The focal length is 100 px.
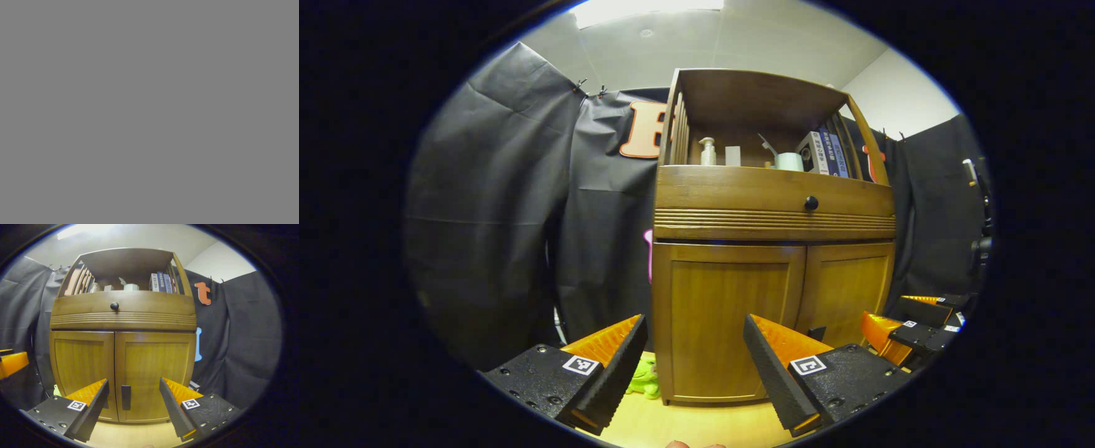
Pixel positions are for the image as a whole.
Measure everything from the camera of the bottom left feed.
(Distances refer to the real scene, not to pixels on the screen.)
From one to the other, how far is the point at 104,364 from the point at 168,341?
0.673ft

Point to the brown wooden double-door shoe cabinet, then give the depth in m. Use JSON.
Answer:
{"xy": [124, 361], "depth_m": 0.269}

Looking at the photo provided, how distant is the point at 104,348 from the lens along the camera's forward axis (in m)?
0.259

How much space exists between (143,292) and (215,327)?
34.86 inches

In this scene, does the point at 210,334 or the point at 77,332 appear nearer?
the point at 77,332

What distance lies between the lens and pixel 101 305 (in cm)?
25.6

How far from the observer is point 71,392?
0.752 feet

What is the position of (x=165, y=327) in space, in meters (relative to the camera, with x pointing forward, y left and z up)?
(0.286, -0.047, 0.029)

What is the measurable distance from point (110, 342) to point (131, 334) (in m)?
0.065

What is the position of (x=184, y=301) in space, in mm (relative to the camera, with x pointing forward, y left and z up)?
(302, -119, 127)

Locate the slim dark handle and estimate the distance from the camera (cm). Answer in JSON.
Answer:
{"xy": [125, 397], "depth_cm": 26.0}

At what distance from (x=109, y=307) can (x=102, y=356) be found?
164 mm

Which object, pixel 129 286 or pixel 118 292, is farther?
pixel 129 286

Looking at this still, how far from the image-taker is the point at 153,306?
0.924 ft

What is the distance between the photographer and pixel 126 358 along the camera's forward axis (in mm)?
271

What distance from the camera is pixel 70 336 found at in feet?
0.781

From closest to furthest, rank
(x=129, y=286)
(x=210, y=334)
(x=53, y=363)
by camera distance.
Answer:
(x=53, y=363)
(x=129, y=286)
(x=210, y=334)

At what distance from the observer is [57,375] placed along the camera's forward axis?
22.1cm

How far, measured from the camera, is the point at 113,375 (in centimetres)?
26.2
